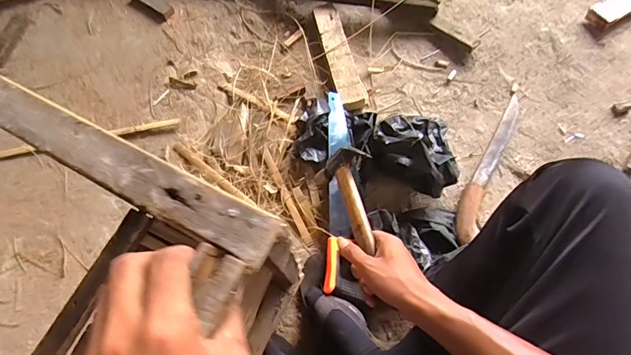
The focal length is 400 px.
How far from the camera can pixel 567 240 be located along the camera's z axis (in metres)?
0.47

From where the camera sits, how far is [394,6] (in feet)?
3.01

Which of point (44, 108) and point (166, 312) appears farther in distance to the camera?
point (44, 108)

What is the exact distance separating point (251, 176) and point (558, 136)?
0.65 m

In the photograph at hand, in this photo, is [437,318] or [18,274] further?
[18,274]

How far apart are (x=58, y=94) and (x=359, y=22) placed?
712 millimetres

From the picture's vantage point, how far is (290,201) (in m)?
0.80

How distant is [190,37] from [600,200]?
825 mm

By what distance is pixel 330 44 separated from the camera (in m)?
0.90

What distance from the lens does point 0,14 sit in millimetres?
943

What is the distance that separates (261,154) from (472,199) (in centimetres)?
42.7

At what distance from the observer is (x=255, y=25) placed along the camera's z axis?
37.20 inches

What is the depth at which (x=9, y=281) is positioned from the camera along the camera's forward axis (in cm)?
72.1

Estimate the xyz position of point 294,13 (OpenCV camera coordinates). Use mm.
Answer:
(-53, -394, 981)

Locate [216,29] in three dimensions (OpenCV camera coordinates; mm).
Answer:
(-231, -342, 928)

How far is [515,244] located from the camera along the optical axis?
49.6cm

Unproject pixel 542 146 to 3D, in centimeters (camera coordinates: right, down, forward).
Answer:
(47.0, -6.4, 87.3)

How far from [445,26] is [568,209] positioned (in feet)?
1.97

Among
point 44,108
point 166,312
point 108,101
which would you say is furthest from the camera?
point 108,101

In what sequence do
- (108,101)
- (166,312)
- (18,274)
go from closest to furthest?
1. (166,312)
2. (18,274)
3. (108,101)

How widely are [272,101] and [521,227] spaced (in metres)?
0.56

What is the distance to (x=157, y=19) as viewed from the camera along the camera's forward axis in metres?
0.93
